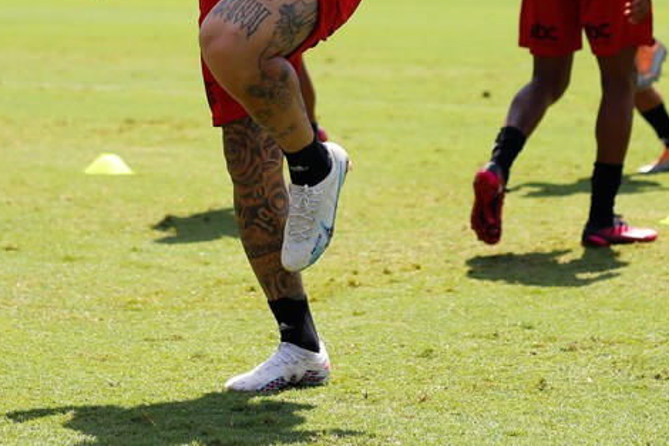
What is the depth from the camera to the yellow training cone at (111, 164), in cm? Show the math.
Edges: (83, 170), (133, 170)
Actual size across the view ≈ 25.9 cm
Size in pixels = 133 − 83 = 50 px
Focal length ≈ 3400 px
Depth = focal length × actual size ÷ size in pixels = 3400 × 25.9 ÷ 50 = 1761.2 cm
